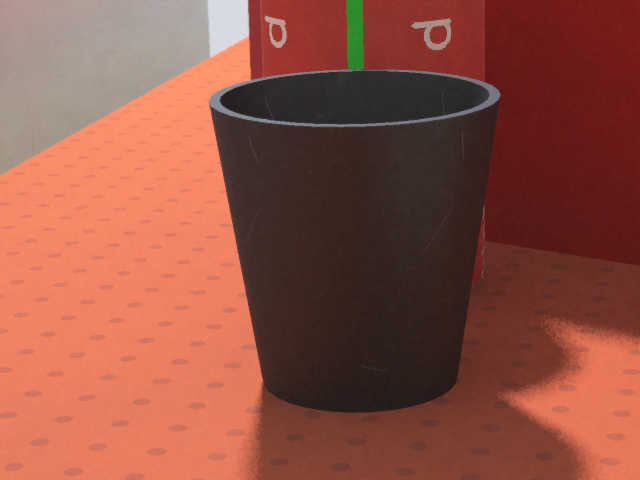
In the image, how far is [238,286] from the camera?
23.51 inches

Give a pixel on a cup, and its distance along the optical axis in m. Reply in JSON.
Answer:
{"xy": [357, 227], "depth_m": 0.458}

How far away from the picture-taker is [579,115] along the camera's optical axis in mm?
608

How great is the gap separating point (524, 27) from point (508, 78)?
20 millimetres

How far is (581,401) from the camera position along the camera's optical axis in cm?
48.5

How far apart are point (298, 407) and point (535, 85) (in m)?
0.18

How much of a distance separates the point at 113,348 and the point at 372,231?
118mm

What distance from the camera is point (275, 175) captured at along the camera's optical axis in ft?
1.51

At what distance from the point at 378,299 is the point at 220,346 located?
0.09 meters

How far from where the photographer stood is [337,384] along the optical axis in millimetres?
479

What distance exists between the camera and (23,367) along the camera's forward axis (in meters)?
0.52

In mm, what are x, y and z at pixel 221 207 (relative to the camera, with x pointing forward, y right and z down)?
(700, -40, -13)

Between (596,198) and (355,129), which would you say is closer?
(355,129)

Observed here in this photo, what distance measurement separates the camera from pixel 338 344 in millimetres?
473

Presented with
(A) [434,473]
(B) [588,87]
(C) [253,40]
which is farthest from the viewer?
(C) [253,40]

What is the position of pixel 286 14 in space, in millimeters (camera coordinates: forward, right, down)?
(546, -11, -71)

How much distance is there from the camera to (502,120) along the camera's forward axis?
627 millimetres

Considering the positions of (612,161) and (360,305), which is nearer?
(360,305)
